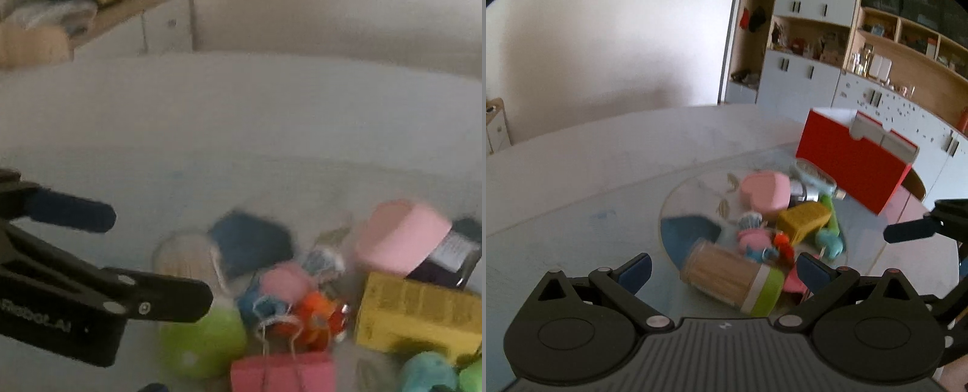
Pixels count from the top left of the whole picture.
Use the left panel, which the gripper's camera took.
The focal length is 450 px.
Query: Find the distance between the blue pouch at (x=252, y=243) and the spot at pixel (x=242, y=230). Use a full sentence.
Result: distance from the blue pouch at (x=252, y=243) to the spot at pixel (x=242, y=230) is roughly 1.8 cm
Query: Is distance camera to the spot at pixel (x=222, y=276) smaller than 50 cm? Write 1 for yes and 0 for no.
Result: 1
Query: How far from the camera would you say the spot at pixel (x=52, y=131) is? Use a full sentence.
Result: From the viewpoint of this photo, the spot at pixel (x=52, y=131) is 58.1 cm away.
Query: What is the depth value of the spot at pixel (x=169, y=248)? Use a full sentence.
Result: From the viewpoint of this photo, the spot at pixel (x=169, y=248) is 32.0 cm away.
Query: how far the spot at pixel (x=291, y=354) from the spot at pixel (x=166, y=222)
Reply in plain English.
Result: Straight-line distance, the spot at pixel (x=291, y=354) to the spot at pixel (x=166, y=222): 16.7 cm.
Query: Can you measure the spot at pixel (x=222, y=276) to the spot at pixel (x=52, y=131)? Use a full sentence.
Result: The distance separating the spot at pixel (x=222, y=276) and the spot at pixel (x=52, y=131) is roughly 41.2 cm.
